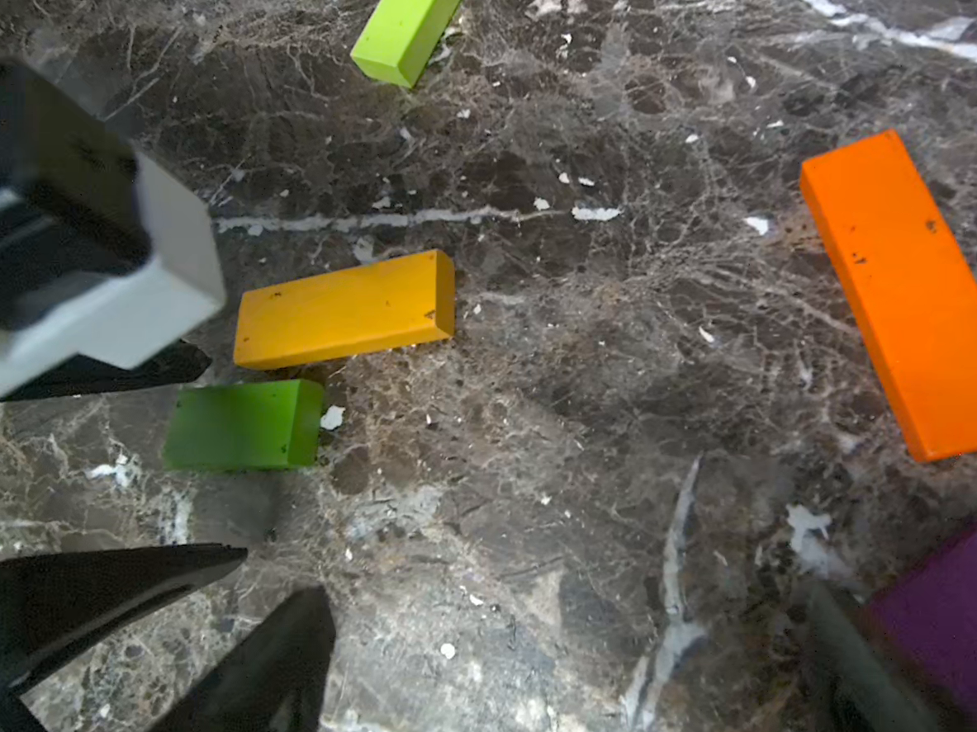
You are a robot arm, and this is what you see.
What's the hand-relative offset to the green block located at (399, 38)? Roughly is fine. 7cm to the left; 7cm up; 21cm forward.
Is the yellow block located at (382, 306) rightward of where the gripper currently is? Return a boolean. False
How much reach is still needed along the approach axis to get level with the yellow block located at (382, 306)? Roughly is fine. Approx. 12cm.
